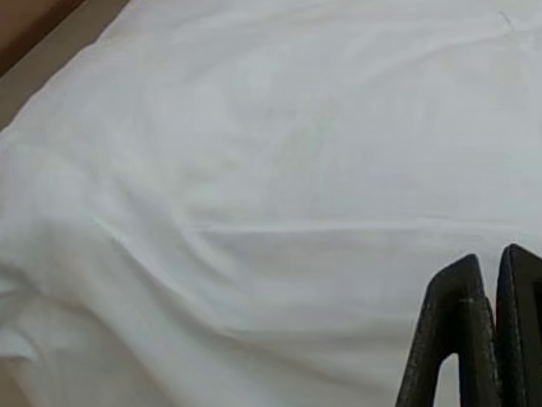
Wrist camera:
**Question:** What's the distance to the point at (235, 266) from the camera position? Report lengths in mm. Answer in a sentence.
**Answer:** I'd say 415 millimetres.

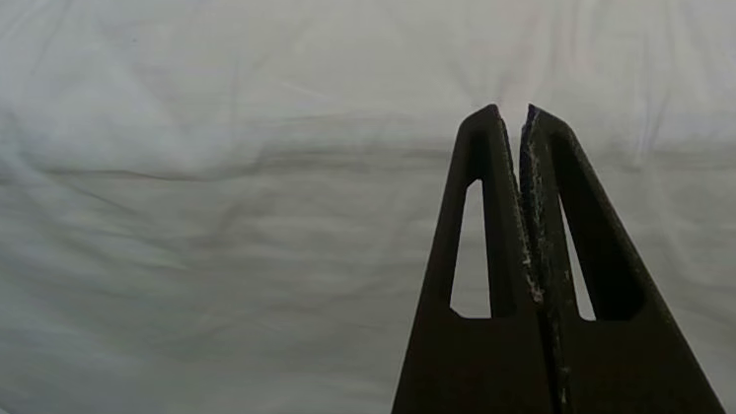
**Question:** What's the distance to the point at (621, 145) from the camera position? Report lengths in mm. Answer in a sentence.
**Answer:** I'd say 286 millimetres.

